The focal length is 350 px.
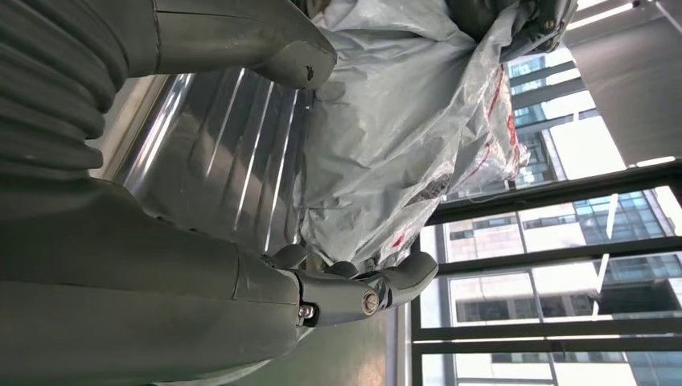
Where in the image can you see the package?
[386, 121]

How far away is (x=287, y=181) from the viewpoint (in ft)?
1.30

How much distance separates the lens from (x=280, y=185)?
38.2 cm

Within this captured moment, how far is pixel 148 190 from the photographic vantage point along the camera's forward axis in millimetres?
241

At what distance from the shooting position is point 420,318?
3.27m

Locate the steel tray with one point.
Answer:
[217,161]
